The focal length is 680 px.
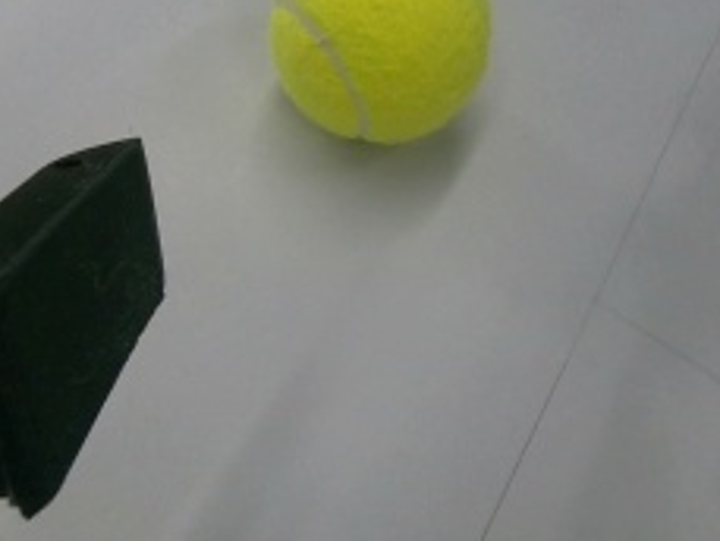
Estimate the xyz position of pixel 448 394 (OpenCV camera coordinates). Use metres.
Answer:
(0.025, 0.035, 0.193)

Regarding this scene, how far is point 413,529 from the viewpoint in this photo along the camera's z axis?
0.176 m

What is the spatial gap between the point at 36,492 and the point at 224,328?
11.8 cm

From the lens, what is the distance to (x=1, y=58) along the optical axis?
0.217 metres

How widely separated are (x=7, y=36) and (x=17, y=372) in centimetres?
19.1

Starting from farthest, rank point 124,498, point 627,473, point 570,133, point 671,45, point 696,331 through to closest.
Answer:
point 671,45 > point 570,133 > point 696,331 > point 627,473 > point 124,498

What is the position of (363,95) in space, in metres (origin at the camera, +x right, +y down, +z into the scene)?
(0.001, -0.048, 0.185)

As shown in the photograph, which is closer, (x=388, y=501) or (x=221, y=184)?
(x=388, y=501)

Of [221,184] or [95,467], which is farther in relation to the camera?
[221,184]

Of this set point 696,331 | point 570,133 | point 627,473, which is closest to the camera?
point 627,473

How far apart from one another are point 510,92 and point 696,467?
0.464 ft

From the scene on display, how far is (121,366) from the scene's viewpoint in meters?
0.090

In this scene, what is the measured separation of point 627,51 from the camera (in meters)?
0.270

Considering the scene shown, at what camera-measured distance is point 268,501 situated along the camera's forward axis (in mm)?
173

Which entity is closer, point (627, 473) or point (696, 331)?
point (627, 473)

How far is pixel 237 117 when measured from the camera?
0.223m

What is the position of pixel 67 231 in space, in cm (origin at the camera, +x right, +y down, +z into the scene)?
(-3.2, -0.4, 7.8)

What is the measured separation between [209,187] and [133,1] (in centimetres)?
8.1

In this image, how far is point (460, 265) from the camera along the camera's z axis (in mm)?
212

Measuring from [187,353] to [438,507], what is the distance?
0.254ft

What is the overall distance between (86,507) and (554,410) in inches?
4.90

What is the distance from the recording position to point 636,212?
9.20 inches

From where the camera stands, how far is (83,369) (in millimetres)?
81
